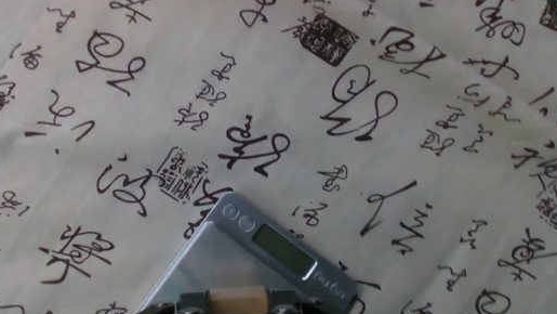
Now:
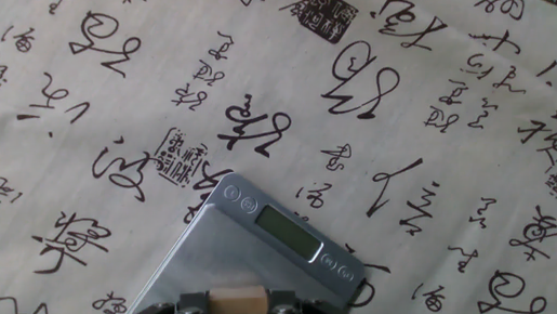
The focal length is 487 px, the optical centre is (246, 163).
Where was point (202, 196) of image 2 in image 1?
[202, 212]
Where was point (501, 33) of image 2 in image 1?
[500, 58]
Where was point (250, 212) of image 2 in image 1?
[247, 230]
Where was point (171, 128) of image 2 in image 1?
[173, 147]
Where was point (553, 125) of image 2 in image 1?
[545, 153]
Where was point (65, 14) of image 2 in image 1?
[72, 33]
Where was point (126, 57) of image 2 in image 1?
[130, 77]
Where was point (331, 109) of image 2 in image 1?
[329, 131]
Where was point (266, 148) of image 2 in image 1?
[265, 168]
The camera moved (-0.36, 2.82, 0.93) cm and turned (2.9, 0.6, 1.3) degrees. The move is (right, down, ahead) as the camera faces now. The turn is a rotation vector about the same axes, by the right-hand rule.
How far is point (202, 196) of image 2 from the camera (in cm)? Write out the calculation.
In image 1: (202, 212)
Lens distortion: small
Corrected for the turn = (202, 212) rotated by (-2.9, -0.6, -1.3) degrees = (198, 238)
Parallax in y = 238 − 196 = 42 px
Pixels from centre = 238 − 163 = 75 px
Depth = (focal length × move down − pixels from centre × move ahead) / parallax = (487 × 2.82 − 75 × 0.93) / 42 = (1373.34 − 69.75) / 42 = 1303.59 / 42 = 31.0 cm
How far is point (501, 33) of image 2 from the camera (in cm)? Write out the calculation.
In image 1: (500, 58)
Lens distortion: small
Corrected for the turn = (500, 58) rotated by (-2.9, -0.6, -1.3) degrees = (489, 78)
Parallax in y = 78 − 33 = 45 px
Pixels from centre = 78 − 163 = -85 px
Depth = (focal length × move down − pixels from centre × move ahead) / parallax = (487 × 2.82 − (-85) × 0.93) / 45 = (1373.34 − (-79.05)) / 45 = 1452.39 / 45 = 32.3 cm
